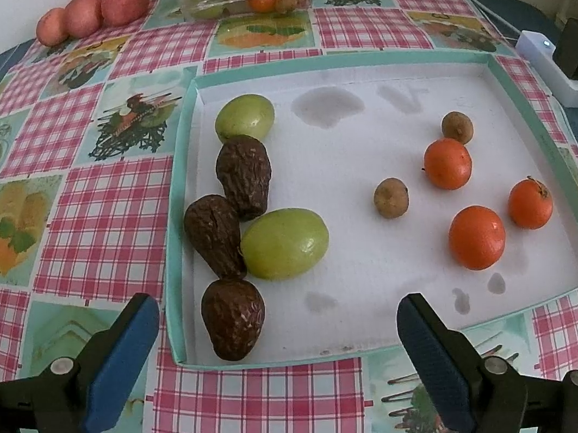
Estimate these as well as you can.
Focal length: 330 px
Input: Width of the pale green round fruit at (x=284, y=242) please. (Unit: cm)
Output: My estimate is 4.9 centimetres.
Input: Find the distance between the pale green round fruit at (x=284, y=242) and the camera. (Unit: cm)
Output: The camera is 17.9 centimetres from the pale green round fruit at (x=284, y=242).
